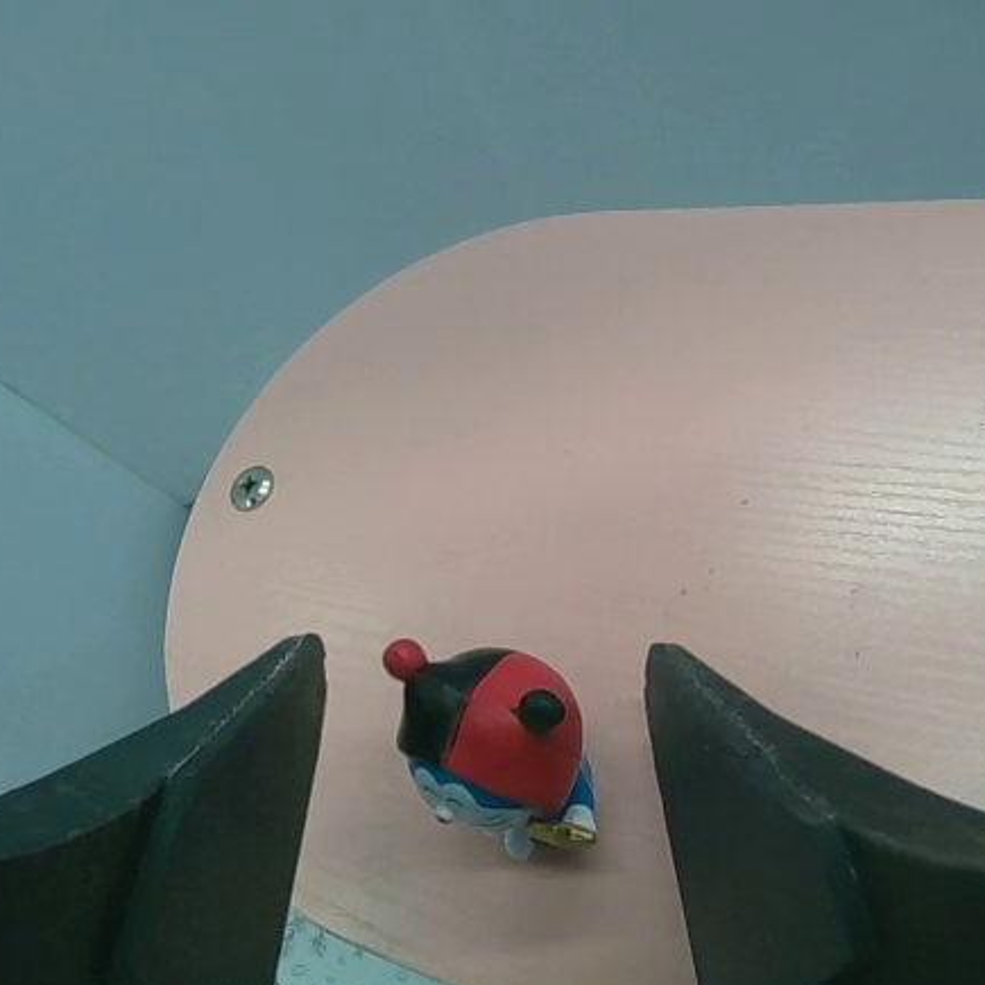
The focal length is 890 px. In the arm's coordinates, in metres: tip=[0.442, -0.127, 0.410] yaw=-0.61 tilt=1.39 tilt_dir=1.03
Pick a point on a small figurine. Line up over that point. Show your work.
Small figurine: at (492, 730)
Going straight down, the gripper lands at: (483, 658)
Offset right in the picture ≈ 0.006 m
Offset up in the picture ≈ -0.016 m
Picture right, in the arm's axes = (cos(yaw), sin(yaw)) = (cos(-0.61), sin(-0.61)) = (0.820, -0.573)
Picture up, in the arm's axes = (-sin(yaw), cos(yaw)) = (0.573, 0.820)
Move = offset right × picture right + offset up × picture up = 0.006 × (0.820, -0.573) + (-0.016) × (0.573, 0.820) = (-0.004, -0.017) m
New position = tip + move = (0.442, -0.127) + (-0.004, -0.017) = (0.438, -0.144) m
Distance to move = √((-0.004)² + (-0.017)²) = 0.017 m
Lined up before the move (within 0.02 m)? 0.017 < 0.02, so yes
